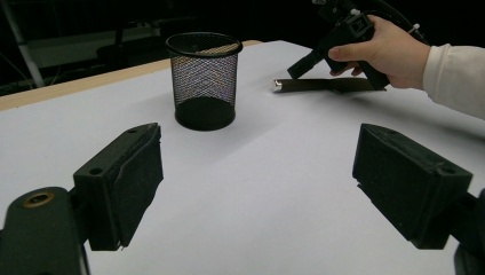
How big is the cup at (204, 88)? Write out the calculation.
Physical size ≈ 12.7 cm
Edge pixels: (204, 32), (204, 130)
Size in the image = 130 - 32 = 98 px
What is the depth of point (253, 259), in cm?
18.8
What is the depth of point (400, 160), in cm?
7.9
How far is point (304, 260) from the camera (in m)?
0.19
